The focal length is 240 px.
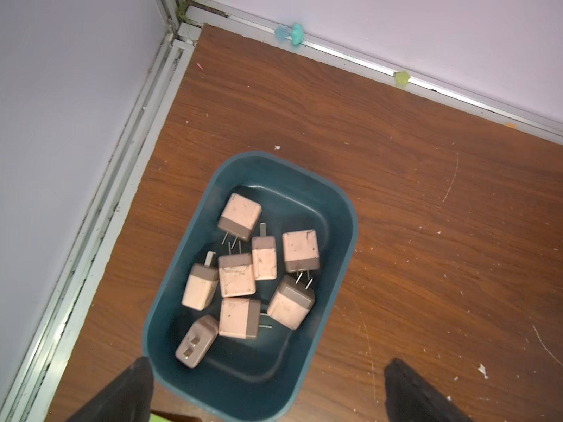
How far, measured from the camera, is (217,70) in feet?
1.188

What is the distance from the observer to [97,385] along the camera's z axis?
0.872ft

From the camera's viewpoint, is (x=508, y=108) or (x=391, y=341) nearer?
(x=391, y=341)

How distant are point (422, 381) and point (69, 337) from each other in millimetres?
394

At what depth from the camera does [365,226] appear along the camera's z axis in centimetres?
32.8

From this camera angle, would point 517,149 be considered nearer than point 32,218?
No

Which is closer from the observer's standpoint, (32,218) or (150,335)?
(150,335)

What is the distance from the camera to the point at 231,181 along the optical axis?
29.7cm

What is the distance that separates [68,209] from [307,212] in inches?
12.67

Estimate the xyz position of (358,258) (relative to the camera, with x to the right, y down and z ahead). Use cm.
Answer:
(10.1, 6.0, 31.9)

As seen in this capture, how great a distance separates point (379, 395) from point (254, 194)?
279 mm

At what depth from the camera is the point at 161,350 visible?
238mm

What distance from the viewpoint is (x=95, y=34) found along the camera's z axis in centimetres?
27.7

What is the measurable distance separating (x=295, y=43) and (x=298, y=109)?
0.345 feet

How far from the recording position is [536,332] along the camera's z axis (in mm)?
316

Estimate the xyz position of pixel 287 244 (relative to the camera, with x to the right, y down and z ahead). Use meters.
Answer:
(0.006, 0.038, 0.282)

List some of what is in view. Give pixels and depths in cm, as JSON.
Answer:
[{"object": "rail", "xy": [457, 95], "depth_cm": 38.6}, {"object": "blue box", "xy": [338, 215], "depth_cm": 28.5}]

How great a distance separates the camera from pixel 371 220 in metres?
0.330
